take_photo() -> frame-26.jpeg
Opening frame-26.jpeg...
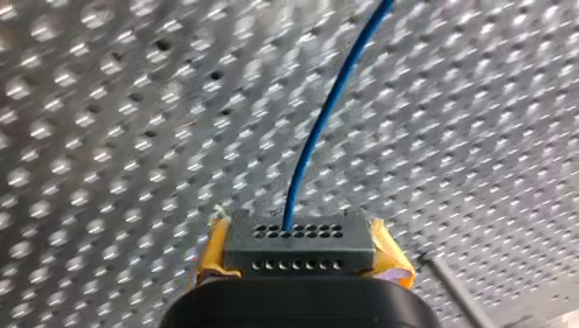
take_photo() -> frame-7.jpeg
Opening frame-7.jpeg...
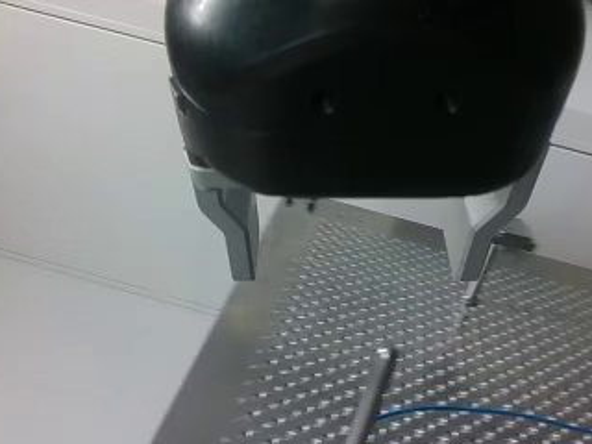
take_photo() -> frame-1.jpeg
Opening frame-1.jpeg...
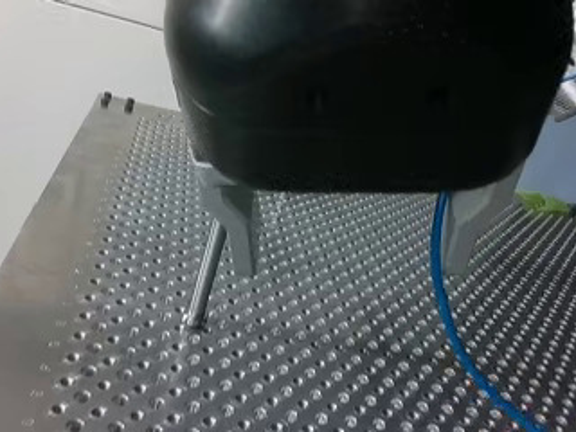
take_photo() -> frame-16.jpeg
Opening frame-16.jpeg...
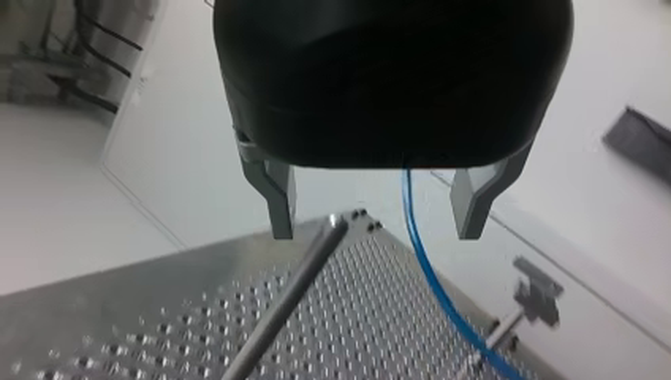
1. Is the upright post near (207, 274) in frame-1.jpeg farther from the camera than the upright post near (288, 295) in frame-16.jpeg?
Yes
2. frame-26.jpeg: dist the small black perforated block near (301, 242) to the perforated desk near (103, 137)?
13.3 centimeters
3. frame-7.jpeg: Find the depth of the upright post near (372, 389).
30.1 centimeters
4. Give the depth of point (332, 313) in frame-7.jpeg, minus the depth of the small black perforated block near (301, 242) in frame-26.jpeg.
45.2 centimeters
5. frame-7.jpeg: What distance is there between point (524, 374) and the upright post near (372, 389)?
30.6 centimeters
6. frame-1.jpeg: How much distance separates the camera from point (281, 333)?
40.2 centimeters
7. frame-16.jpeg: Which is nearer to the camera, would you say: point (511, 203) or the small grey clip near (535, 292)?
The small grey clip near (535, 292)
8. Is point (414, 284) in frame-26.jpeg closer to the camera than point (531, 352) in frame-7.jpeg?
Yes
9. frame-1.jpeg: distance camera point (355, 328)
43.5 centimeters
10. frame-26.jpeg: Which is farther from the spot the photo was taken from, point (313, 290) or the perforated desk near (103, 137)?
The perforated desk near (103, 137)
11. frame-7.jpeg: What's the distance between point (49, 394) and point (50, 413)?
5.2 centimeters
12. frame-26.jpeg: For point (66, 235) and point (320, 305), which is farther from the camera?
Point (66, 235)
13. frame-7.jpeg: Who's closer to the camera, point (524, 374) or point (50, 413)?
Point (524, 374)
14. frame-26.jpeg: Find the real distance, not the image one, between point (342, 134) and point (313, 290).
16.3 centimeters
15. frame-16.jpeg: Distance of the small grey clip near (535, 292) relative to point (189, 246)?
124.5 centimeters
